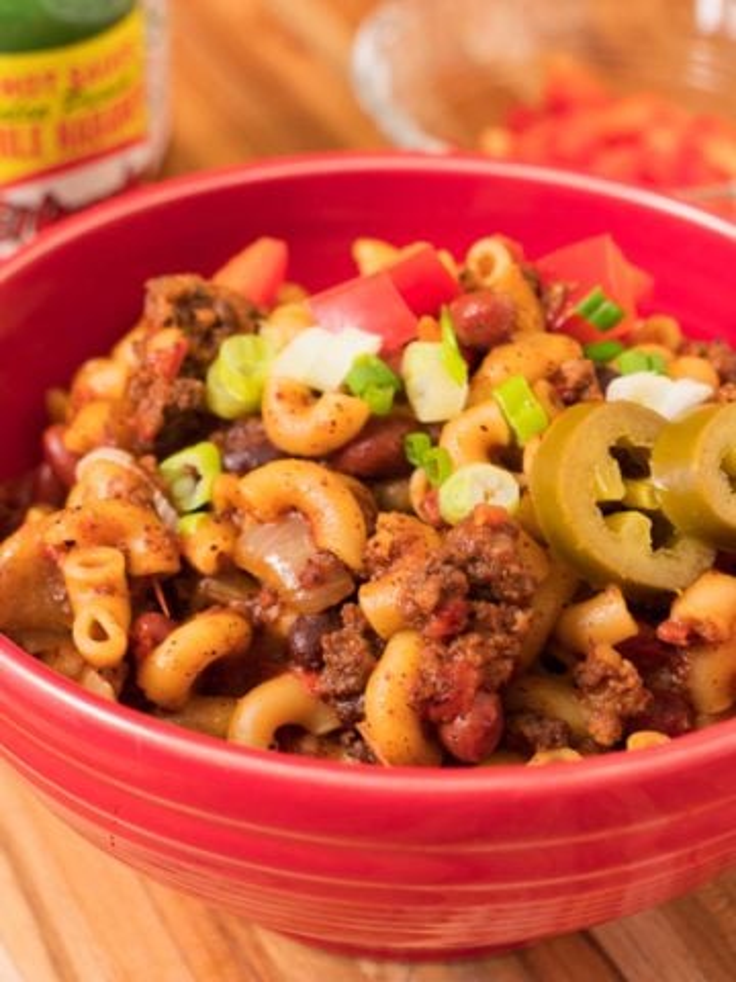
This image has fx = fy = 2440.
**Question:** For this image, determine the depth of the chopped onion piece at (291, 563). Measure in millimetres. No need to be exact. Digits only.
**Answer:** 443

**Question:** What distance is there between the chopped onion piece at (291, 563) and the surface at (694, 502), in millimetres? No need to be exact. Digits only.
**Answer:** 74

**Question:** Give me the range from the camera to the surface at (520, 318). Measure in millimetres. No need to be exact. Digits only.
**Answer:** 479

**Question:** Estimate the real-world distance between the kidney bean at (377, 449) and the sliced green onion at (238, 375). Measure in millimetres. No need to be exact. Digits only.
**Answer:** 34

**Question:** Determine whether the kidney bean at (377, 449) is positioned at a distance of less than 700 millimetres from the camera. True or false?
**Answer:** true

